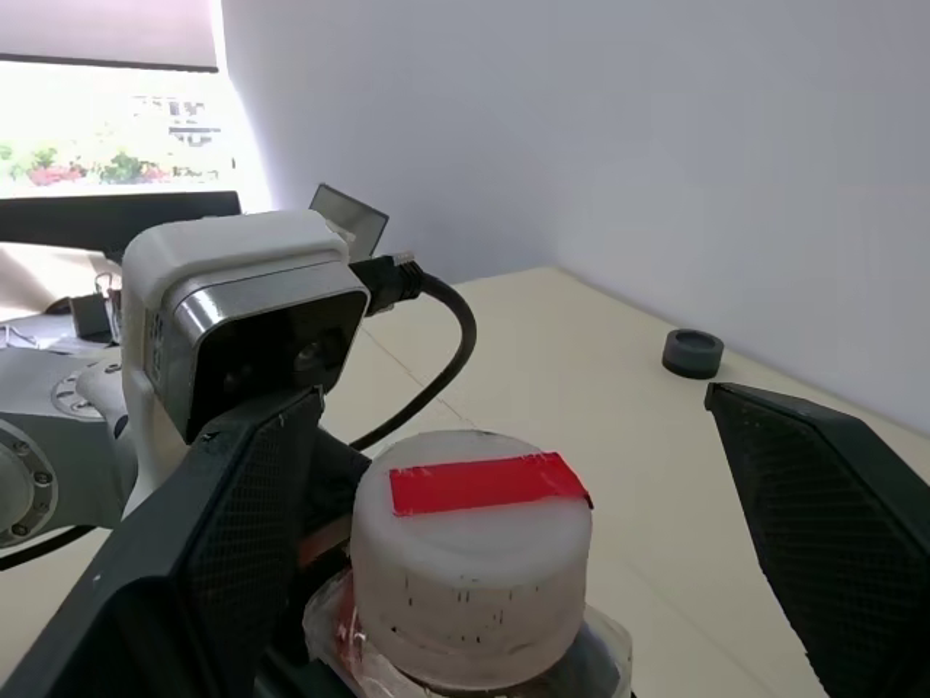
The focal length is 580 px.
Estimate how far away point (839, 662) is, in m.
0.069
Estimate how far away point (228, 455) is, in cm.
7.0
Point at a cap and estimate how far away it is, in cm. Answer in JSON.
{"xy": [474, 544], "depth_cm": 8.2}
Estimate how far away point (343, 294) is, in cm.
12.5
